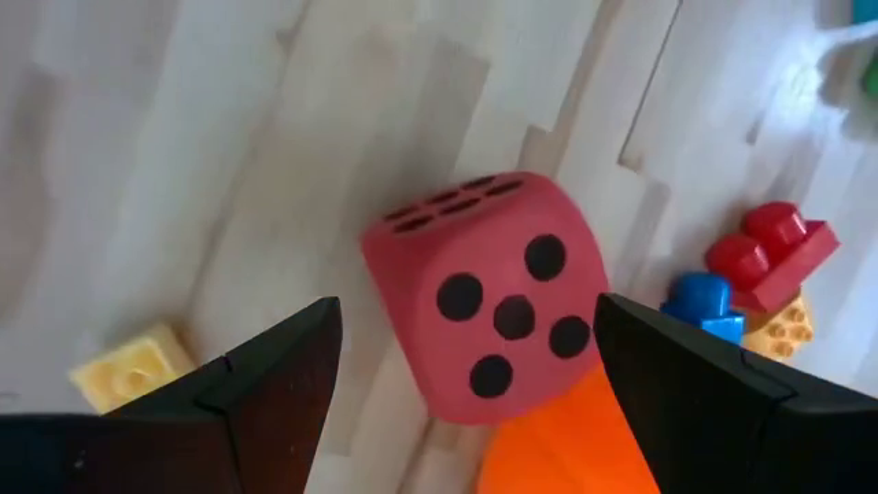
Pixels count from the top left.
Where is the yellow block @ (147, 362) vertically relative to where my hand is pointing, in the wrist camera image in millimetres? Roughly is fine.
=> down: 53 mm
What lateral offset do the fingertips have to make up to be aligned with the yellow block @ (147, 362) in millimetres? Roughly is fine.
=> left: 128 mm
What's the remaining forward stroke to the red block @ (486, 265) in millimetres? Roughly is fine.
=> 41 mm
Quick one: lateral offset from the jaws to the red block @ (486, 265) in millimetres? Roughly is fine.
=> right: 6 mm
